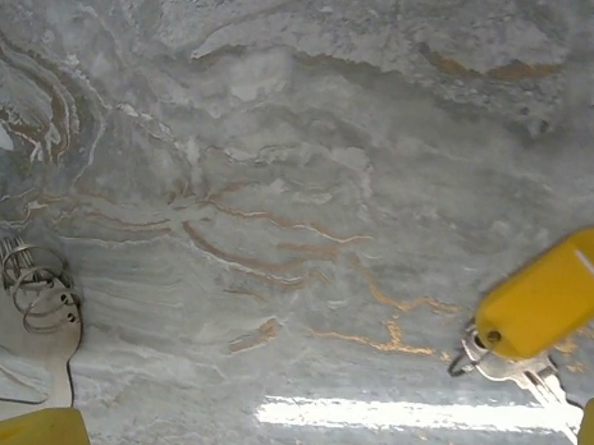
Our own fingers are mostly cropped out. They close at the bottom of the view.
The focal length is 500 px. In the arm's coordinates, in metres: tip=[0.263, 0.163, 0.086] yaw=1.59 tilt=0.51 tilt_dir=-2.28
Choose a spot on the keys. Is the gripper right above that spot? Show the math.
Keys: at (553, 296)
Spot straight below the gripper: (419, 323)
Error right in the picture ≈ 0.039 m
Error up in the picture ≈ 0.012 m
Picture right, in the arm's axes = (cos(yaw), sin(yaw)) = (cos(1.59), sin(1.59)) = (-0.019, 1.000)
Picture up, in the arm's axes = (-sin(yaw), cos(yaw)) = (-1.000, -0.019)
Move = error right × picture right + error up × picture up = 0.039 × (-0.019, 1.000) + 0.012 × (-1.000, -0.019) = (-0.013, 0.039) m
Target = tip + move = (0.263, 0.163) + (-0.013, 0.039) = (0.250, 0.202) m
Distance to move = √((-0.013)² + 0.039²) = 0.041 m
Lined up (within 0.02 m)? 0.041 ≥ 0.02, so no
